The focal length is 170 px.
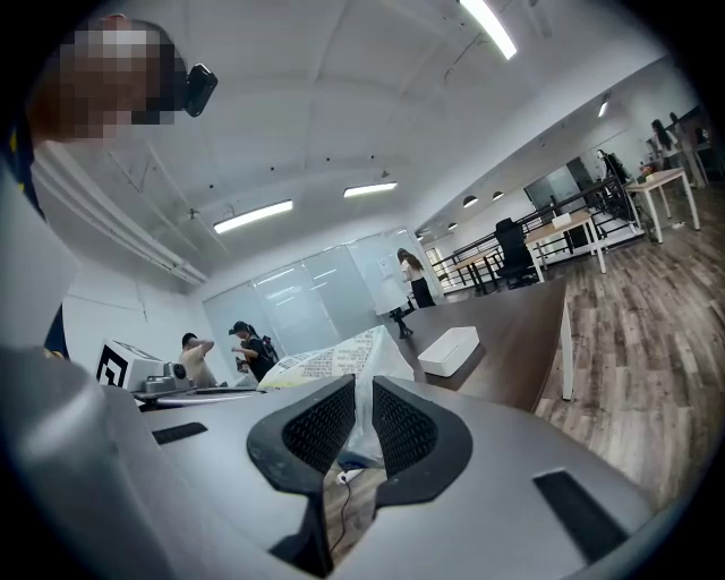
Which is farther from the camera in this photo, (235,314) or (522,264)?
(235,314)

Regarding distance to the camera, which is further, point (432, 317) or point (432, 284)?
point (432, 284)

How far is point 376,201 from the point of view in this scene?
168.31 inches

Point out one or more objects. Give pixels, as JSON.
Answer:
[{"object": "packet", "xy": [334, 365]}, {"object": "container", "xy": [449, 349]}]

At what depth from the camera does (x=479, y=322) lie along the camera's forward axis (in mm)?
680

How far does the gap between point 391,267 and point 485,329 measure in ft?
11.67

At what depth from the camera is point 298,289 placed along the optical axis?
10.507 feet

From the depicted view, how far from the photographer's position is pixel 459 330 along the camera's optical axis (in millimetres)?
601

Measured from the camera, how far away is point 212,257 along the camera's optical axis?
8.498ft

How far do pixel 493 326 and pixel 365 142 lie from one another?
11.858 ft

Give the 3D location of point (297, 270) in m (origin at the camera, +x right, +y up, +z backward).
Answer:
(-1.350, 0.441, -3.255)

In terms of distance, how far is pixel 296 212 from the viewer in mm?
3353

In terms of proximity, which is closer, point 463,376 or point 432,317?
point 463,376

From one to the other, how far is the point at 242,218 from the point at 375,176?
2973 mm

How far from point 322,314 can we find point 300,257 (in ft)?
4.05

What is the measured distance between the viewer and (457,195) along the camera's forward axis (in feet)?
10.35

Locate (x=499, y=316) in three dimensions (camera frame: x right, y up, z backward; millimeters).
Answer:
(575, -105, -618)

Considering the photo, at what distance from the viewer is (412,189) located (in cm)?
408.3
